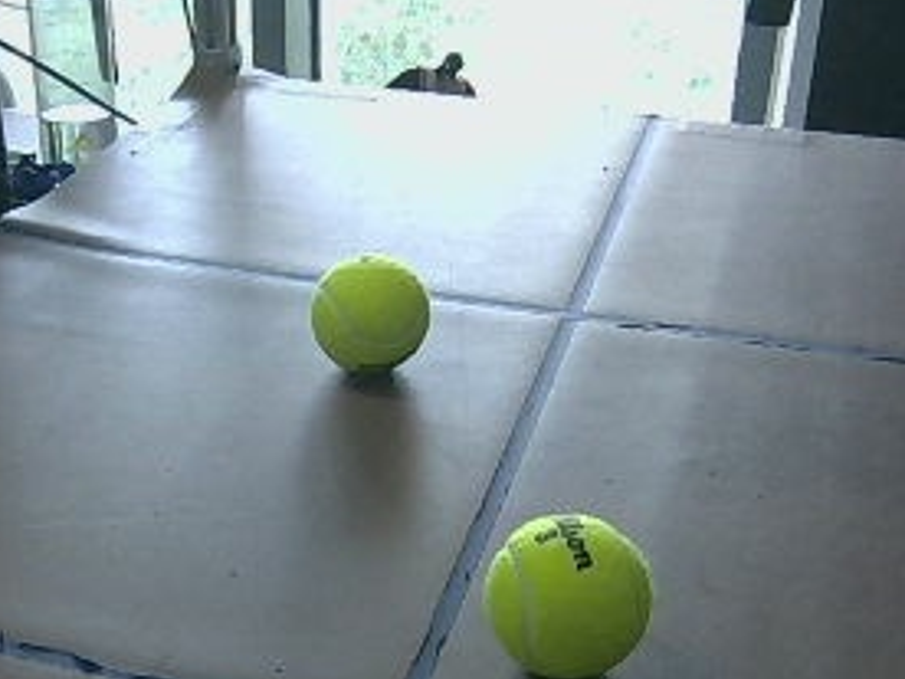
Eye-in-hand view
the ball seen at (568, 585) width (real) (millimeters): 65
